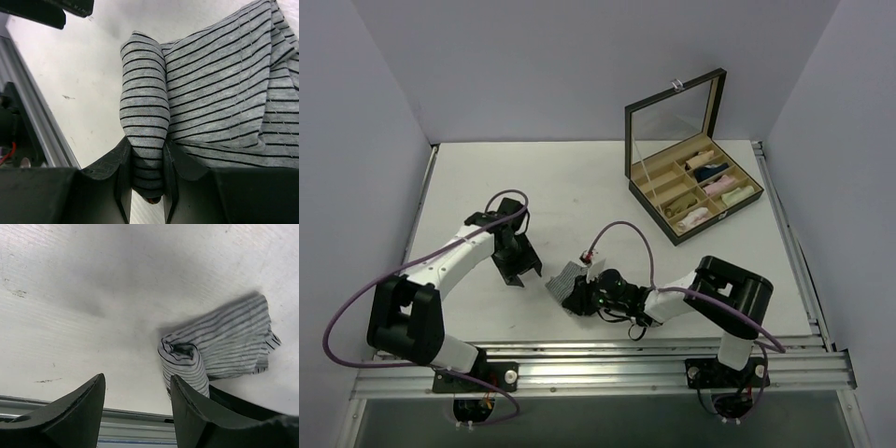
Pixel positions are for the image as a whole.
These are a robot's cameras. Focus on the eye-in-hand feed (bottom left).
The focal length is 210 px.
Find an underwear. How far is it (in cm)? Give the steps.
Position in the image: (215, 349)
Endpoints: (163, 375), (270, 325)
Apparent size = sqrt((270 - 163)^2 + (375 - 325)^2) = 118 px
Real size: about 12.3 cm
Distance from the camera = focal length * real size / apparent size = 210 * 12.3 / 118 = 21.9 cm
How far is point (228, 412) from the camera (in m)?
0.08
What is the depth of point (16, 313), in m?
0.17
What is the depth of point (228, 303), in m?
0.20
